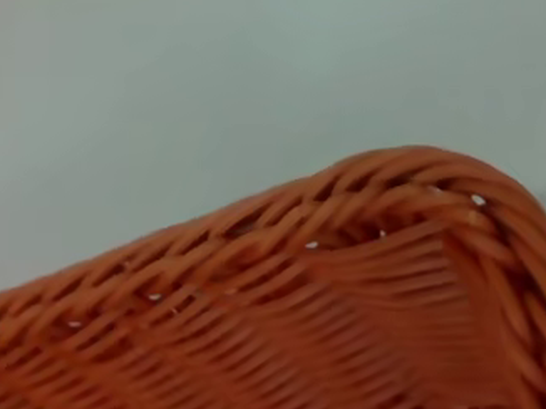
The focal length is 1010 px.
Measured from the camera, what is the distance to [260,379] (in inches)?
12.31

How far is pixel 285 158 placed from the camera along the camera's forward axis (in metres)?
0.426

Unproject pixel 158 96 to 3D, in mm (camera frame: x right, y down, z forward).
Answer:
(-55, -52, 488)

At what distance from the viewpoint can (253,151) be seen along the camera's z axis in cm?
43.8

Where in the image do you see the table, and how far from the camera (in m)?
[297,29], 0.449 m

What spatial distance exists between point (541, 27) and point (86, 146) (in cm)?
23.6

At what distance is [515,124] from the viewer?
36.5 centimetres

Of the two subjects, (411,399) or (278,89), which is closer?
(411,399)

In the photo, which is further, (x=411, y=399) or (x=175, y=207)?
(x=175, y=207)

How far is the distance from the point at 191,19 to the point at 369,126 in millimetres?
132

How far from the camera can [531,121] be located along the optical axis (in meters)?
0.361

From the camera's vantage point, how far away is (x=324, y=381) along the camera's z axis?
31.1 centimetres

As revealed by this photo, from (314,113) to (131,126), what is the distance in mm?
107

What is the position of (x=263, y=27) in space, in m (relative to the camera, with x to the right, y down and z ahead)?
(-0.004, -0.081, 0.463)

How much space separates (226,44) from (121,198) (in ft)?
0.285

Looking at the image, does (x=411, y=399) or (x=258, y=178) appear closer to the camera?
(x=411, y=399)

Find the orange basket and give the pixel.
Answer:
(464,230)

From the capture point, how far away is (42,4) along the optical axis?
22.53 inches

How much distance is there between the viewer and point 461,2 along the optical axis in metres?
0.400
